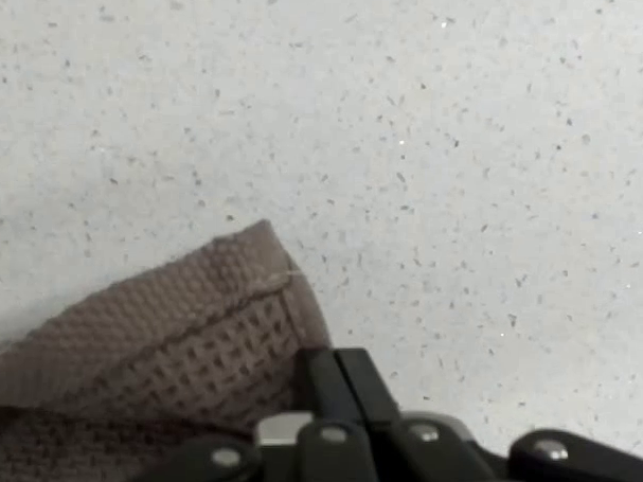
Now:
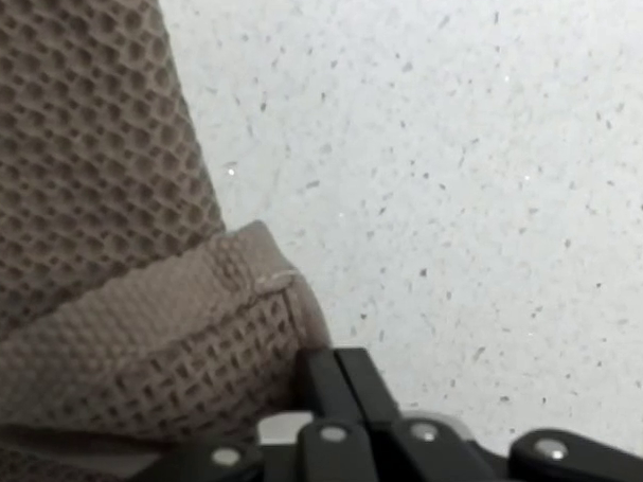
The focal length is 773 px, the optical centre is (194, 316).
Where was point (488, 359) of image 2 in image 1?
out of view
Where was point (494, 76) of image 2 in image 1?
out of view
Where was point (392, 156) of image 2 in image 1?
out of view
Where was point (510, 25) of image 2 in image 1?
out of view
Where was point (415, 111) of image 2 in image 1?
out of view
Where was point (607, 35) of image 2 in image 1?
out of view
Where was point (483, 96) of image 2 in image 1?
out of view
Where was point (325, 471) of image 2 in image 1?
on the gripper
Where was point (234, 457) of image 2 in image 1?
on the gripper
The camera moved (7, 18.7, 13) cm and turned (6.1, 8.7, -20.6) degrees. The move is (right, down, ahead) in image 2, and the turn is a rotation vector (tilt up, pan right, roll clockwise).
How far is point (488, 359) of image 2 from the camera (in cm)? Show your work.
In image 1: out of view, so can't triangulate
Depth by eye ≈ 25.6 cm
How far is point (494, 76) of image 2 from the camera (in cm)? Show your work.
In image 1: out of view, so can't triangulate
Depth by eye ≈ 22.8 cm
